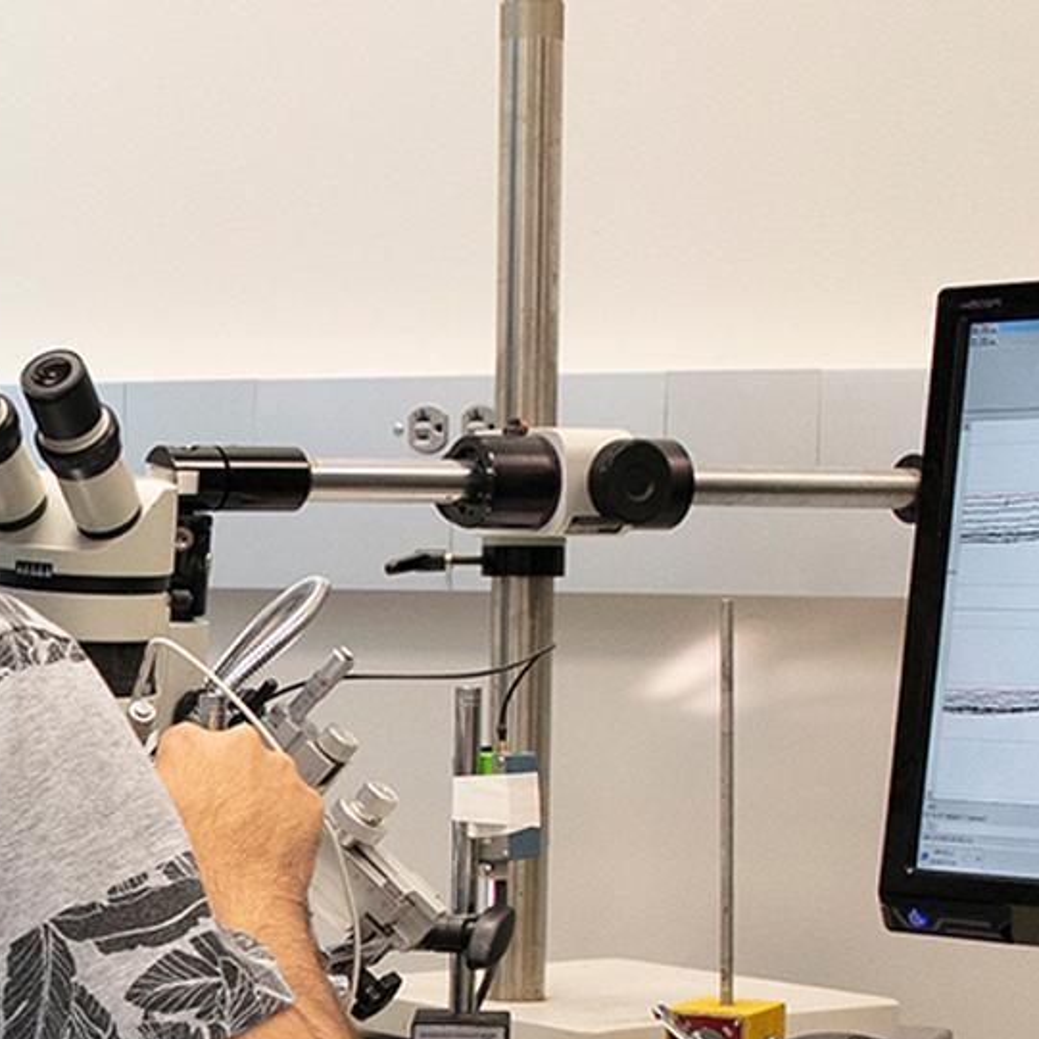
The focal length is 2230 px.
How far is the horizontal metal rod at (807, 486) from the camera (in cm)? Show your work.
Edges: (694, 488), (919, 488)
Physical span ≈ 15.9 cm
Span in pixels = 919 − 694 = 225 px
Distance = focal length × physical span ÷ span in pixels = 2230 × 15.9 ÷ 225 = 157.6 cm
